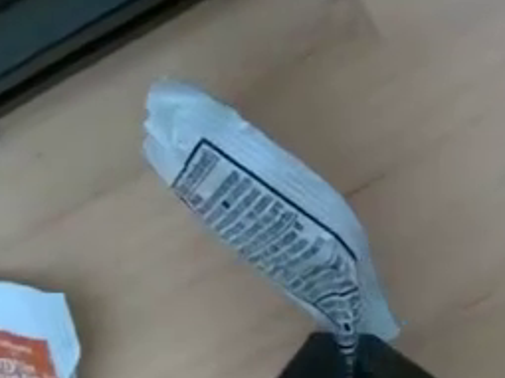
Determine the length of the printed packet. [m] Round it.
=> 0.06
